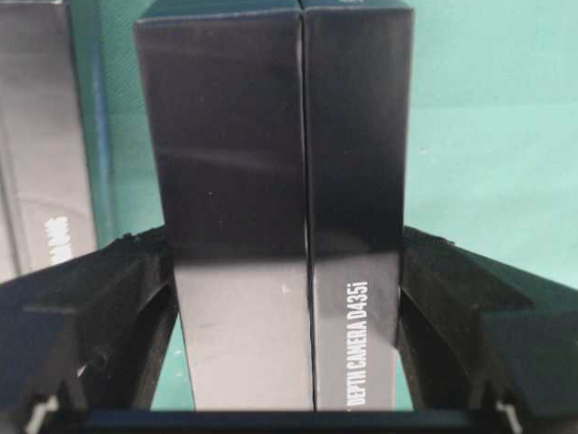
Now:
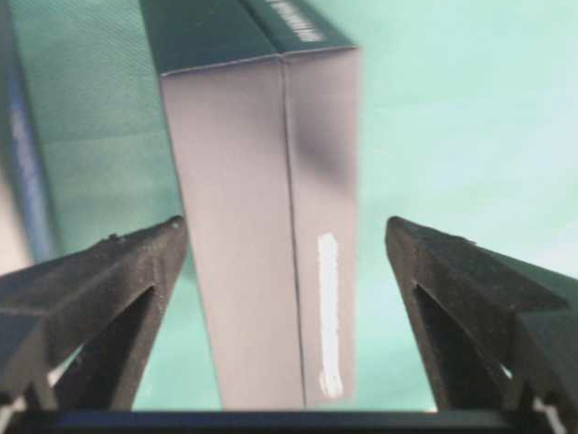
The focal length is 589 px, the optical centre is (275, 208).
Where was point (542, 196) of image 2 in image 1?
out of view
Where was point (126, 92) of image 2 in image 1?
hidden
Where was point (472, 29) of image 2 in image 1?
[525, 24]
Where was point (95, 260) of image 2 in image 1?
on the gripper
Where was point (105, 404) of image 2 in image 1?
on the gripper
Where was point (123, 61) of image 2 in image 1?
hidden
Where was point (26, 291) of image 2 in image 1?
on the gripper
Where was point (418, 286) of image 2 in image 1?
on the gripper
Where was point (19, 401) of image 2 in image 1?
on the gripper
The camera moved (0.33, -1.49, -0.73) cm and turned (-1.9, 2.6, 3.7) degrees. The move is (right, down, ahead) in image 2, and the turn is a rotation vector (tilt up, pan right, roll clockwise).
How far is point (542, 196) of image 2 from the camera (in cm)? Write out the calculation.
In image 1: out of view, so can't triangulate
Depth ≈ 34.4 cm
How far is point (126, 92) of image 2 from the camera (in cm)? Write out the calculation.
In image 1: hidden, so can't triangulate
Depth ≈ 24.5 cm
